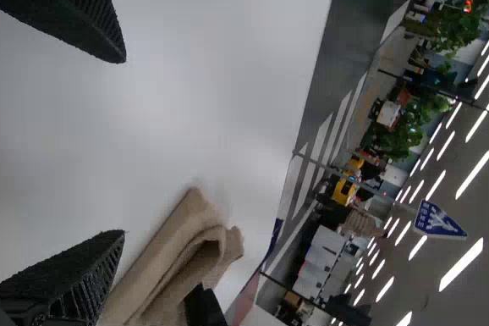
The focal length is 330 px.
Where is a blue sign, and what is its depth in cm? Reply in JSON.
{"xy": [440, 220], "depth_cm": 328.6}
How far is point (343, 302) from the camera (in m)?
5.43
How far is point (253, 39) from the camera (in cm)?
40.4
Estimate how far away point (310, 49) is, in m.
0.59
